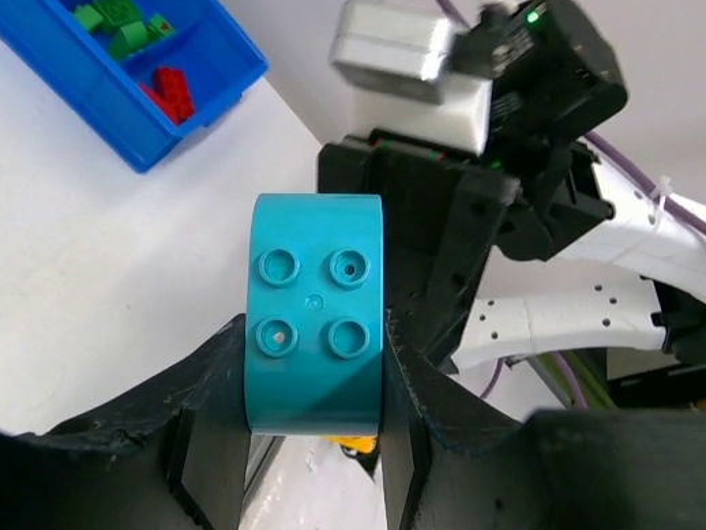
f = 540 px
How far does the surface at (359, 243) lie from the point of view of this shot in centimeters? Answer in JSON. Answer: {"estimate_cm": 12.9}
From where this photo was taken, how far away is the surface at (102, 76) in centimeters? Answer in JSON. Answer: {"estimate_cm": 47.7}
Estimate how far from the lens the surface at (57, 173) is. Answer in centimeters. Answer in JSON. Answer: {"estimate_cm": 48.1}
depth of the surface at (273, 425)
Answer in centimeters. Answer in JSON. Answer: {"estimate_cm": 12.6}
Between the surface at (102, 76) and the surface at (273, 425), what's the distance in centimeters? Answer in JSON. Answer: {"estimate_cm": 45.8}
What's nearer the camera in this picture, the surface at (119, 438) or the surface at (430, 315)? Answer in JSON. Answer: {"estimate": "surface at (119, 438)"}
